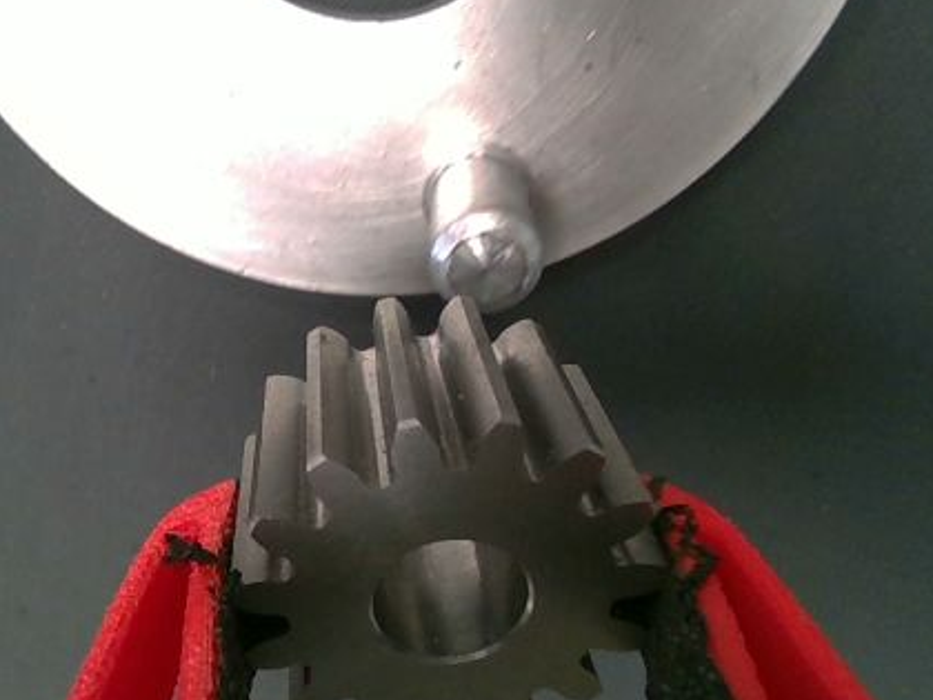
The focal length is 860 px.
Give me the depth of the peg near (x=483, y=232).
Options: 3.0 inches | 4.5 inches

4.5 inches

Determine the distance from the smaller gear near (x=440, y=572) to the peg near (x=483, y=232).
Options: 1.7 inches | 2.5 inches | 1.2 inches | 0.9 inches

1.7 inches

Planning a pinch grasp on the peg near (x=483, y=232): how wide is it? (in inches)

0.6 inches

